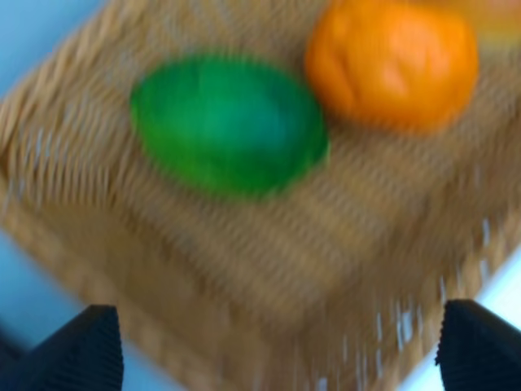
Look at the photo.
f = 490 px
> tool tip to the orange, distance please
Tell me briefly.
Distance from the fingertips to the orange: 3.9 inches.
> In order to align with the green fruit, should the arm translate left or right? Answer in a sentence.
Aligning the TCP with the green fruit requires a shift to the left.
> Measure how far the green fruit sits above or below the gripper's centerline in the wrist view. Answer in a sentence.
In the wrist view, the vertical jog that puts the tool tip in line with the green fruit is 1.0 inches up.
